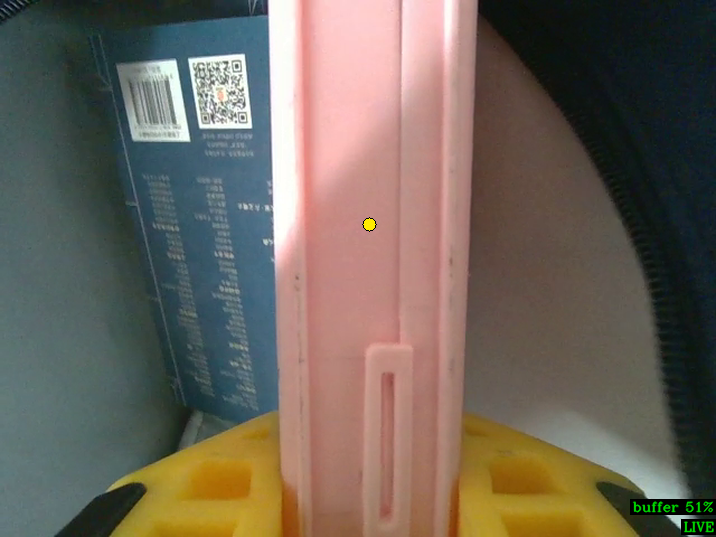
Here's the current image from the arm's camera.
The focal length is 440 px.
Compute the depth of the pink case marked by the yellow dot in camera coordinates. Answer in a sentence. The pink case marked by the yellow dot lies at roughly 5.9 cm from the camera.
